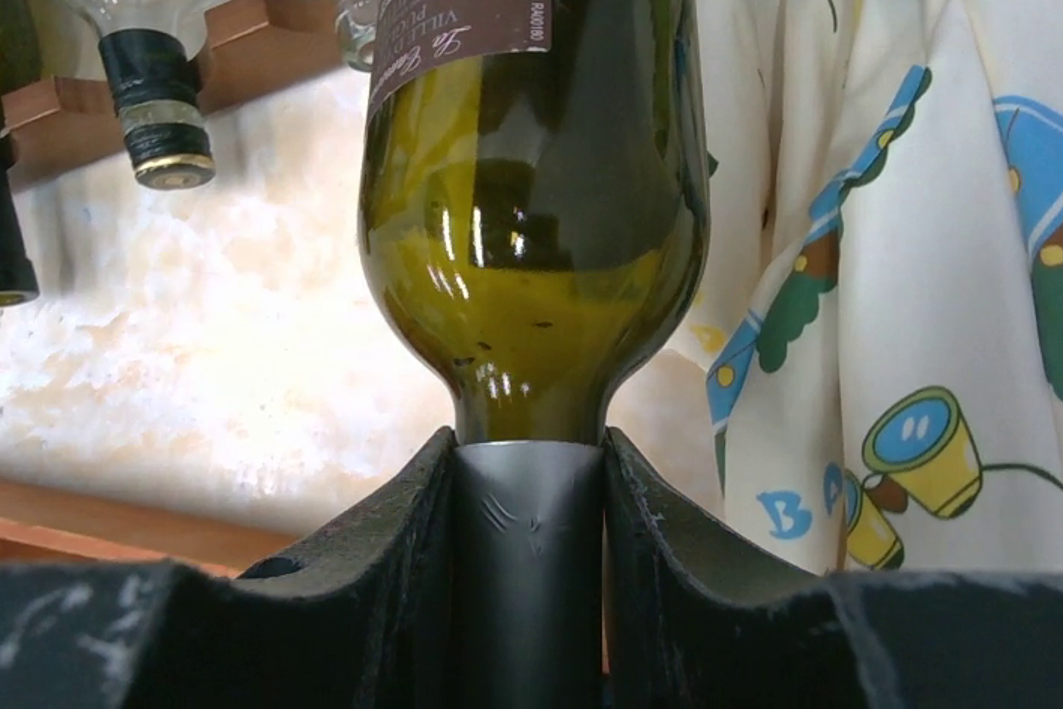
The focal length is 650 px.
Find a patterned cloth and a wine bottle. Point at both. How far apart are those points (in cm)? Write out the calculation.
Patterned cloth: pixel (924, 337), depth ≈ 12.7 cm
Wine bottle: pixel (535, 221), depth ≈ 10.4 cm
Difference in the image plane ≈ 7.8 cm
Depth difference = 12.7 - 10.4 = 2.3 cm
Straight-line distance = sqrt(difference in the image plane^2 + depth difference^2) = sqrt(7.8^2 + 2.3^2) = 8.1 cm
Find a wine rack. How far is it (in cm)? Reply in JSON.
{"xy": [271, 48], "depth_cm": 24.8}
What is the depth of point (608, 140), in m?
0.108
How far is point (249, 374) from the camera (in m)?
0.273
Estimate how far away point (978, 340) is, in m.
0.122
